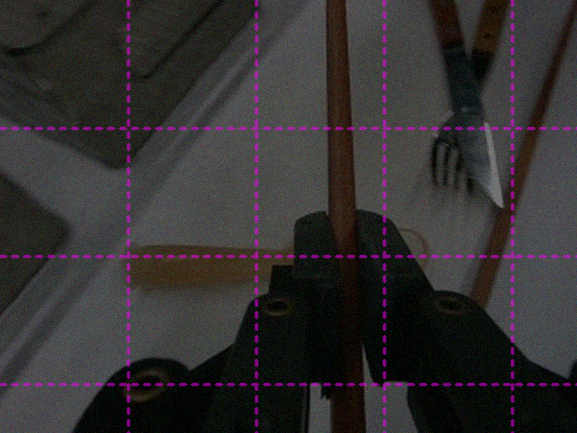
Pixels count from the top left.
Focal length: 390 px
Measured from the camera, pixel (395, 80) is 226 millimetres away.
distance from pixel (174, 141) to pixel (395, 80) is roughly 131 millimetres
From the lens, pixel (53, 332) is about 174 millimetres away.
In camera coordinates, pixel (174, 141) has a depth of 217 millimetres.
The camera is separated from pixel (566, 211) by 179 millimetres.
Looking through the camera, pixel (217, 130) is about 218 millimetres away.
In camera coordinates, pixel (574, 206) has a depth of 180 millimetres.
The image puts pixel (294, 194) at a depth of 196 millimetres.
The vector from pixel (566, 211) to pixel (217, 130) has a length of 182 millimetres.
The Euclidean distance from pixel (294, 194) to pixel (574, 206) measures 135 millimetres.
